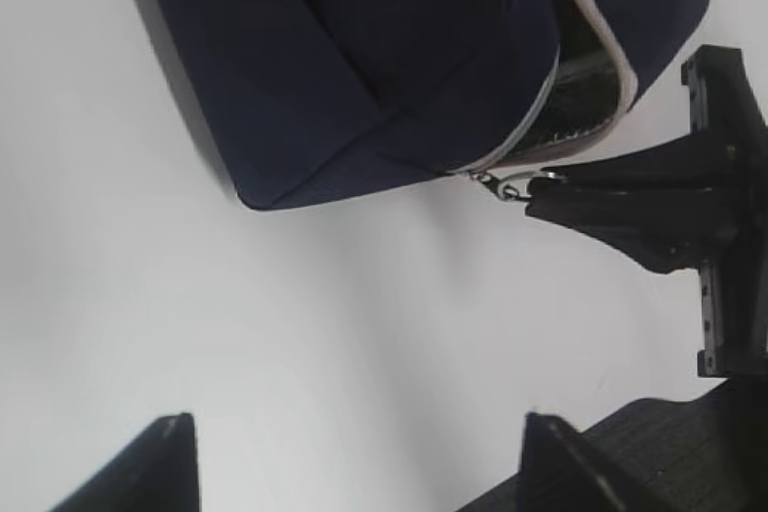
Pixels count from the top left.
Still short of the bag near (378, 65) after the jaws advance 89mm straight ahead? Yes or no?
yes
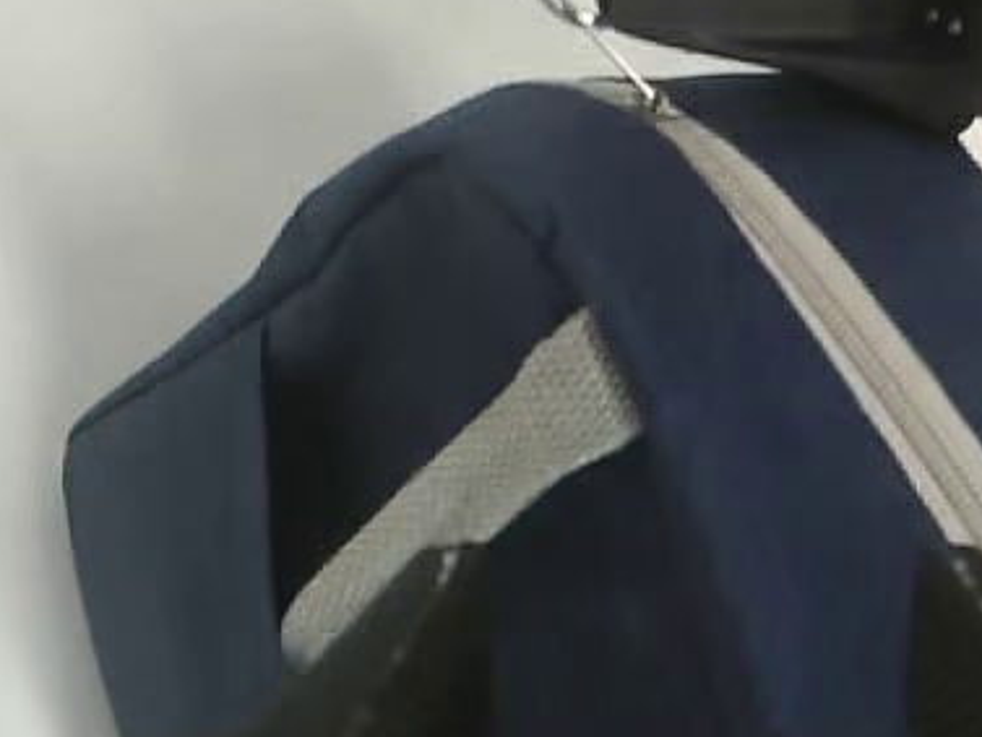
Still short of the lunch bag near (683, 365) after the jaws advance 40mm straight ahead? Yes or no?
yes
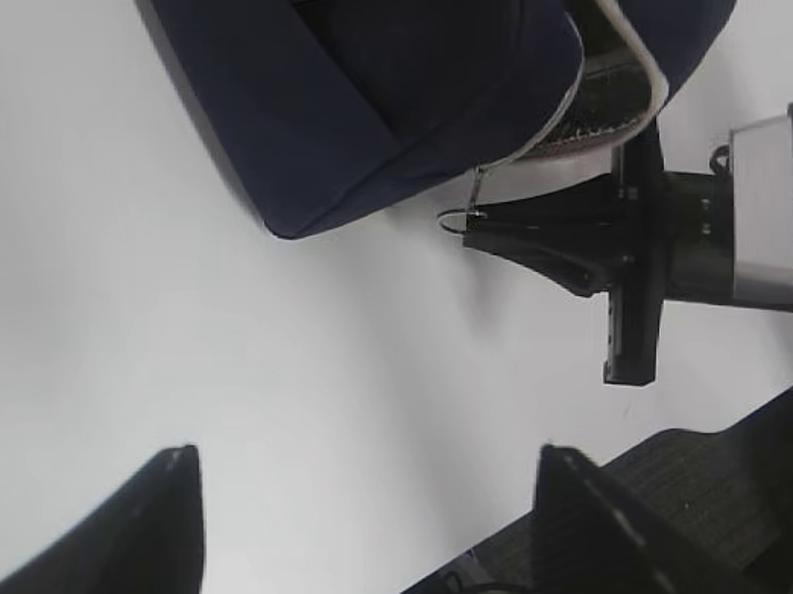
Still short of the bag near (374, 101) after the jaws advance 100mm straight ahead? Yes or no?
yes
